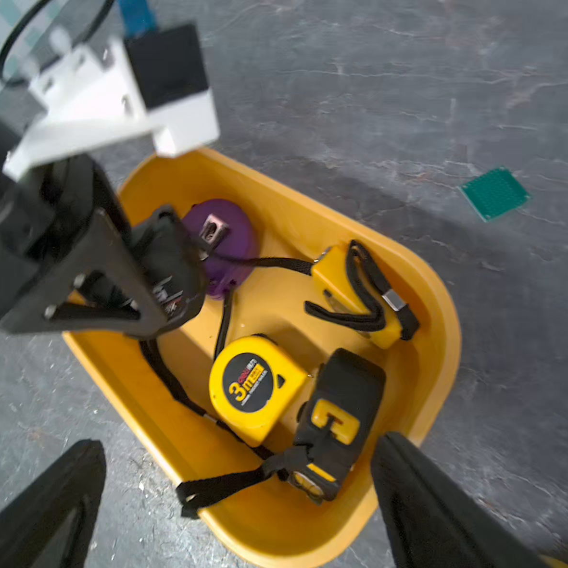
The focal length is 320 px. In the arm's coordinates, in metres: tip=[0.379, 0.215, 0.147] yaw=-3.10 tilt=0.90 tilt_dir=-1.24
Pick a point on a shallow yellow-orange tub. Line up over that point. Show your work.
Shallow yellow-orange tub: at (284, 534)
Spot straight below the gripper: (292, 445)
Gap right in the image ≈ -0.008 m
Gap up in the image ≈ -0.038 m
Image right, in the arm's axes = (cos(yaw), sin(yaw)) = (cos(-3.10), sin(-3.10)) = (-0.999, -0.042)
Image up, in the arm's axes = (-sin(yaw), cos(yaw)) = (0.042, -0.999)
Move = gap right · image right + gap up · image up = -0.008 · (-0.999, -0.042) + (-0.038) · (0.042, -0.999) = (0.006, 0.038) m
Goal = tip + move = (0.379, 0.215) + (0.006, 0.038) = (0.385, 0.253) m
Distance to move = √(0.006² + 0.038²) = 0.038 m
Lined up to begin with (within 0.02 m)? 0.038 ≥ 0.02, so no
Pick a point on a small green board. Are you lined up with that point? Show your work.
Small green board: at (496, 193)
Spot straight below the gripper: (292, 445)
Gap right in the image ≈ 0.138 m
Gap up in the image ≈ 0.146 m
Image right, in the arm's axes = (cos(yaw), sin(yaw)) = (cos(-3.10), sin(-3.10)) = (-0.999, -0.042)
Image up, in the arm's axes = (-sin(yaw), cos(yaw)) = (0.042, -0.999)
Move = gap right · image right + gap up · image up = 0.138 · (-0.999, -0.042) + 0.146 · (0.042, -0.999) = (-0.132, -0.152) m
Goal = tip + move = (0.379, 0.215) + (-0.132, -0.152) = (0.247, 0.063) m
Distance to move = √((-0.132)² + (-0.152)²) = 0.201 m
Lined up (within 0.02 m)? 0.201 ≥ 0.02, so no
